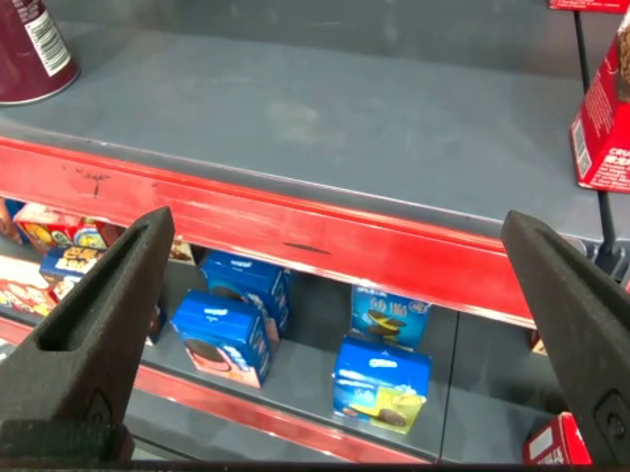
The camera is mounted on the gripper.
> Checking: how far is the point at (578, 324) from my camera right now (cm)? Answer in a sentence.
The point at (578, 324) sits about 8.8 cm away.
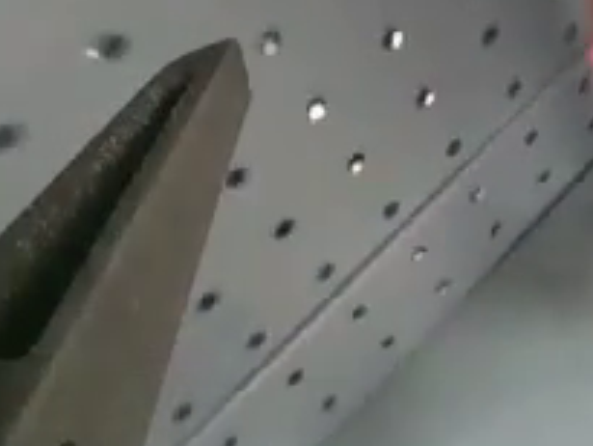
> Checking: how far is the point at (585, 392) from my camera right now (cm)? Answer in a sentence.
The point at (585, 392) sits about 28.0 cm away.
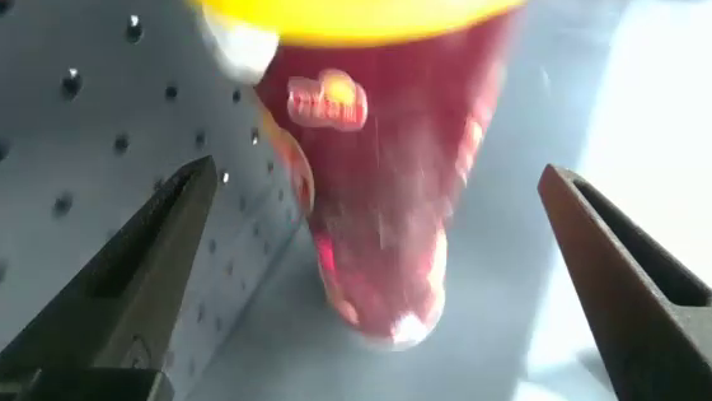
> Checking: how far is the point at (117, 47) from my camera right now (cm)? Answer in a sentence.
The point at (117, 47) sits about 11.2 cm away.
